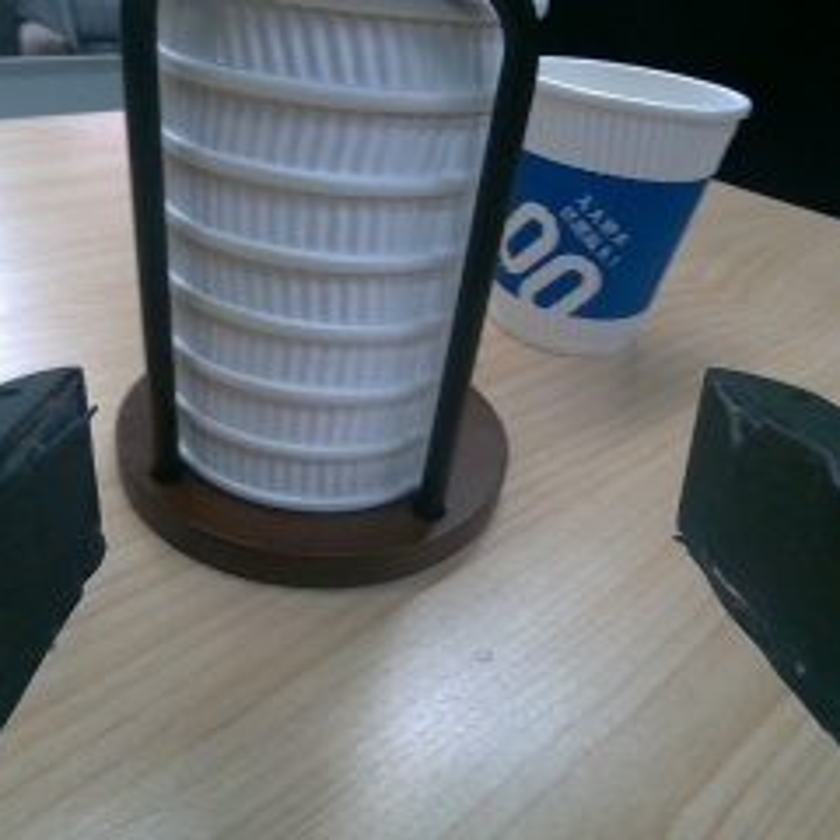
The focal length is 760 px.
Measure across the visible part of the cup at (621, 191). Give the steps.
Real size ~ 10.9 cm
Edges: (586, 354), (648, 70)
Size in the image = sqrt((648 - 586)**2 + (354 - 70)**2) = 291 px
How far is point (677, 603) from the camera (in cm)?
18.1
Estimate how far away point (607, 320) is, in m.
0.273
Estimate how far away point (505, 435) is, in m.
0.234
